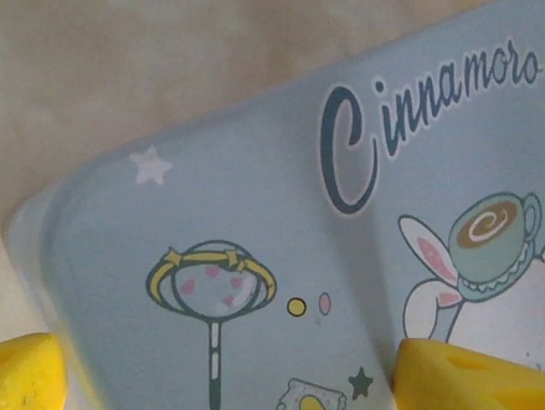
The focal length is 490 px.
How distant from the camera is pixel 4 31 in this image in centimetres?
12.5

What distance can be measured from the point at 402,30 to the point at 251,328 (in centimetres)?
17.9

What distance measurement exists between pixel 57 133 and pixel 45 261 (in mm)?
76

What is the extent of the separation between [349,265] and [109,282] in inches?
1.73

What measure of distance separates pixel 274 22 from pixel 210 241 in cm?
12.4

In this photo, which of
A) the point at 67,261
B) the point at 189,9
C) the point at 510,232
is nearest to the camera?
the point at 67,261

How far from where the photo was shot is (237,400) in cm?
8.0

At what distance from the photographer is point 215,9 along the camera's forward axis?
0.16m

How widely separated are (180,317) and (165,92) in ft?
0.31

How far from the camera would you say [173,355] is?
0.246ft

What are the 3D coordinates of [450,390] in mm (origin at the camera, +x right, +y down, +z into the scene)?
(26, 27, 76)

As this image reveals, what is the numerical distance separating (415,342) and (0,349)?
7.3 cm

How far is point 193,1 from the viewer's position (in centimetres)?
15.9

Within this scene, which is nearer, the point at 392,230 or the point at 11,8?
the point at 392,230

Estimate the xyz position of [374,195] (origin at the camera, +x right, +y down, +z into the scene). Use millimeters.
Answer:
(20, -2, 97)

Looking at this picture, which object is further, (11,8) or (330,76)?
(11,8)

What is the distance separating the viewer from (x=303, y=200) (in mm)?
88

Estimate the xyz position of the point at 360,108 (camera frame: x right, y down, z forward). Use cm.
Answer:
(1.7, -1.9, 9.6)

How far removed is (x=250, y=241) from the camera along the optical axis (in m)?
0.08

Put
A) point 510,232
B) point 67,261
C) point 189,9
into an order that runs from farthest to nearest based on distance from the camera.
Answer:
1. point 189,9
2. point 510,232
3. point 67,261

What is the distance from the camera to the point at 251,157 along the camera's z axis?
84mm

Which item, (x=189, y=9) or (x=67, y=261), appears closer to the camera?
(x=67, y=261)

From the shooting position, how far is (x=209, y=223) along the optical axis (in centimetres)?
7.9
